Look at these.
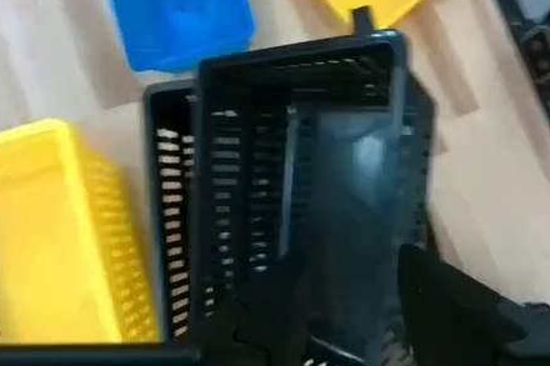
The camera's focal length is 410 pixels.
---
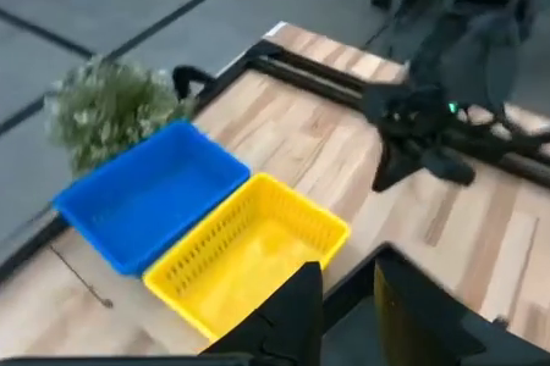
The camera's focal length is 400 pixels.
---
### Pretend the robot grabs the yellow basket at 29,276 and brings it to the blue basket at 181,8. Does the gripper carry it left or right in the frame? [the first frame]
right

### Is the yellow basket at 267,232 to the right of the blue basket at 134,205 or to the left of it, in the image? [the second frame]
right

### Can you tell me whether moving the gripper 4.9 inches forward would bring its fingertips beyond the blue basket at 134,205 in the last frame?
no

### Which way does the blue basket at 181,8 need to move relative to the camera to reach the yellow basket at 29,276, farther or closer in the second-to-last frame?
closer

